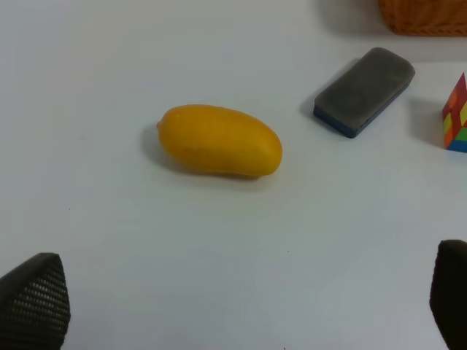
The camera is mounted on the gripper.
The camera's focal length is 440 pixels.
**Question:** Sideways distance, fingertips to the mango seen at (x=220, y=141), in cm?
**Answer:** Left by 1.2 cm

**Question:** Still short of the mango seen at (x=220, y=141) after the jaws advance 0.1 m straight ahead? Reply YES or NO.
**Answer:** YES

